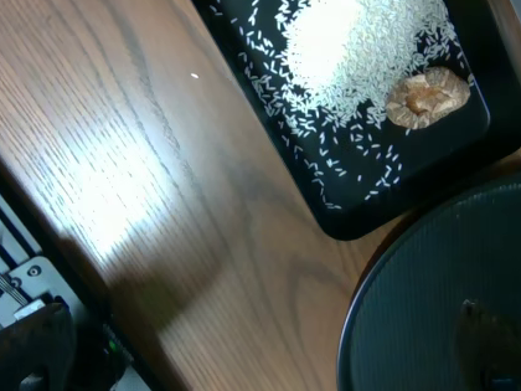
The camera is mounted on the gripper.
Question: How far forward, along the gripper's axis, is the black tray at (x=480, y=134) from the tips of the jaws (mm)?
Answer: 260 millimeters

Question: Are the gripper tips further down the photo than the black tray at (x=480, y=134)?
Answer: yes

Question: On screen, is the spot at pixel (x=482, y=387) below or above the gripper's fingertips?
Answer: below

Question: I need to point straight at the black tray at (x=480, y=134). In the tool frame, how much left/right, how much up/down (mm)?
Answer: 188 millimeters to the right and 45 millimeters down

